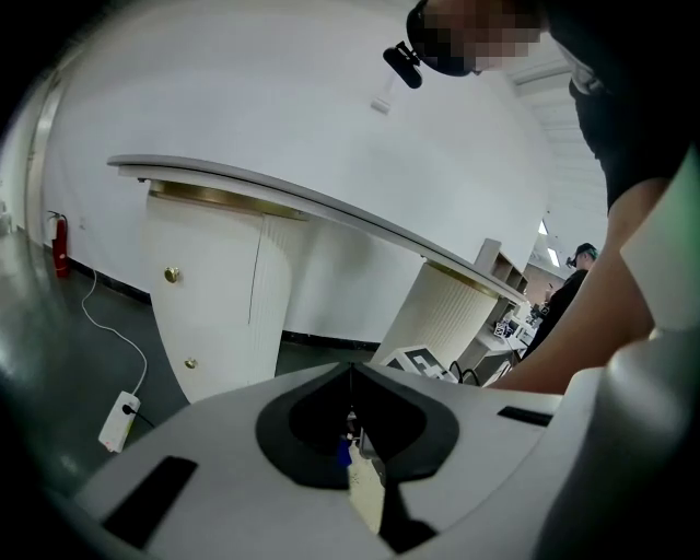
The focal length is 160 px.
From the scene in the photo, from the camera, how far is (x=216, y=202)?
19.2 centimetres

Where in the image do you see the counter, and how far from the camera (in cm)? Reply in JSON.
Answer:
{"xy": [328, 208], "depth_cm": 20.6}

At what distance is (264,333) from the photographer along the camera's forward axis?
0.381 metres

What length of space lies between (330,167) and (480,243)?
1082 mm

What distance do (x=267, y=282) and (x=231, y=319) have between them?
0.108 meters

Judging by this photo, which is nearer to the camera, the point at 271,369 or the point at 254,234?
the point at 254,234

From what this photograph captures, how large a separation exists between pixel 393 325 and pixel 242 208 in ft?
1.999

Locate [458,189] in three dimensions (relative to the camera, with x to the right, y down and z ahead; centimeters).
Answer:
(63.5, -52.8, 77.6)

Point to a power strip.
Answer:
[117, 421]

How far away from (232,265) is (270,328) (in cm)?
21.6

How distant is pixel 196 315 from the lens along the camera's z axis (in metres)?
0.247

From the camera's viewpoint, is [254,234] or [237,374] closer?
[254,234]

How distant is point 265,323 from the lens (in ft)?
1.212

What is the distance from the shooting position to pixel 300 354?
0.890m

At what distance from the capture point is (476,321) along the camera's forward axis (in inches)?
17.08

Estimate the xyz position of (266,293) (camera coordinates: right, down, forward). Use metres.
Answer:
(-0.175, 0.027, 0.331)

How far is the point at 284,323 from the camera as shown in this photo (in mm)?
883

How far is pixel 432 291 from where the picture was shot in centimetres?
47.9

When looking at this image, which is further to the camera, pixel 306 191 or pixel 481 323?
pixel 481 323
